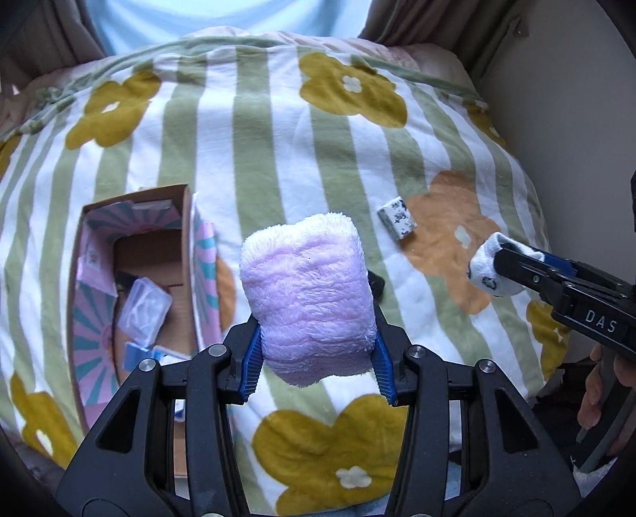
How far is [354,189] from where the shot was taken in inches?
17.40

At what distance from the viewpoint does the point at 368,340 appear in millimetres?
89

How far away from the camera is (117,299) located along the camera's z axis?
10.91 inches

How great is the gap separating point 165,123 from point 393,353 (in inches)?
20.60

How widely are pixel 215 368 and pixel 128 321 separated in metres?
0.32

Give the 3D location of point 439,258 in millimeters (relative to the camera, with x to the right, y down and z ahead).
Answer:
(225, 22, 421)

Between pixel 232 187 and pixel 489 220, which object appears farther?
pixel 489 220

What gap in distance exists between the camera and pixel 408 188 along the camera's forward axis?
17.83 inches

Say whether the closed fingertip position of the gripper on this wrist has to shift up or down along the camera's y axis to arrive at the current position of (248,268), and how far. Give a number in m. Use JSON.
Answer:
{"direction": "up", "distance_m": 0.026}

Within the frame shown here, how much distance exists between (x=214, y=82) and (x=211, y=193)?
0.993 ft

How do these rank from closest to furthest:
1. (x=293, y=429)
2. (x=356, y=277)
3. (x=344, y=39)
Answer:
1. (x=356, y=277)
2. (x=293, y=429)
3. (x=344, y=39)

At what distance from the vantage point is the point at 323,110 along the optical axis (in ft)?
1.50

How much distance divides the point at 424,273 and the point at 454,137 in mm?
389

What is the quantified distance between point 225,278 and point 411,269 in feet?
1.01

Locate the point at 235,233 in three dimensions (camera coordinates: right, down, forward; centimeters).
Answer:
(-12.7, -2.0, 36.2)

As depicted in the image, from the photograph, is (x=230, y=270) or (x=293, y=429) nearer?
(x=293, y=429)

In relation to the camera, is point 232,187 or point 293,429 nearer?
point 293,429

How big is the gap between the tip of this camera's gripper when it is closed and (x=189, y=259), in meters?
0.18

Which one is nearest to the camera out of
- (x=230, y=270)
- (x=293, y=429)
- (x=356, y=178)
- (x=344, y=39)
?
(x=293, y=429)

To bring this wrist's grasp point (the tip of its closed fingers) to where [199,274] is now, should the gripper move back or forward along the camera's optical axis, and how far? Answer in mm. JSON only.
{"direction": "forward", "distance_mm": 148}

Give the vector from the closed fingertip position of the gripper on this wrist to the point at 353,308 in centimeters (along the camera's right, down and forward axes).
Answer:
(1.3, -1.2, -4.2)

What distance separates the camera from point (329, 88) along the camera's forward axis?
484 mm

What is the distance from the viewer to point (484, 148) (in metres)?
0.54

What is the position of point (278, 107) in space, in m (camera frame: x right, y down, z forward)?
(-0.081, -0.280, 0.433)

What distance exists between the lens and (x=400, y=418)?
27.1 centimetres

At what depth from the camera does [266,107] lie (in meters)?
0.43

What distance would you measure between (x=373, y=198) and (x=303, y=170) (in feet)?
0.45
